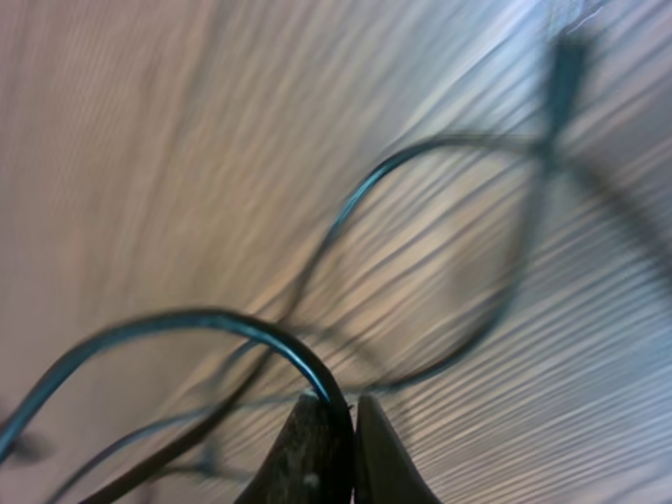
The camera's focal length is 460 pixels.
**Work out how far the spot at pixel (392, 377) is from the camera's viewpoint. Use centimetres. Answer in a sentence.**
The camera is separated from the spot at pixel (392, 377) by 22 cm.

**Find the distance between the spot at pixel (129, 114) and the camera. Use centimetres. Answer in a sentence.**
From where the picture was taken, the spot at pixel (129, 114) is about 24 cm away.

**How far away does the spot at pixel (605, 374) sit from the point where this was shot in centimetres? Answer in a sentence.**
The camera sees the spot at pixel (605, 374) at a depth of 17 cm.

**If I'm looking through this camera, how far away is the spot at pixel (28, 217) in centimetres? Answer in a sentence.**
The distance from the camera to the spot at pixel (28, 217) is 31 cm.

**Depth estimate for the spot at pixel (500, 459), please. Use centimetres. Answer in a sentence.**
By my estimate, the spot at pixel (500, 459) is 20 cm from the camera.

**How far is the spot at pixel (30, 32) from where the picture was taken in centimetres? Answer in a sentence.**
Along the camera's viewing axis, the spot at pixel (30, 32) is 26 cm out.

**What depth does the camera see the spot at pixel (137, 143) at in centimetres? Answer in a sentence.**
The distance between the lens and the spot at pixel (137, 143) is 25 cm.

